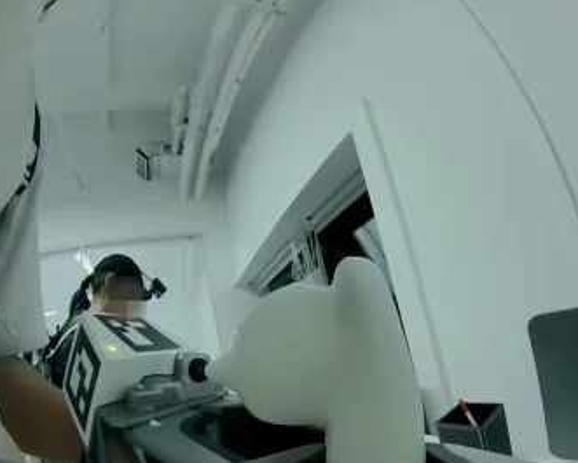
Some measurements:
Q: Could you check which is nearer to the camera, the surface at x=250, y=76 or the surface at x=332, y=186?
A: surface at x=332, y=186
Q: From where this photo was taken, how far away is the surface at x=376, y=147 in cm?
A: 89.6
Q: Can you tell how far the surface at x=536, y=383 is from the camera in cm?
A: 35.5
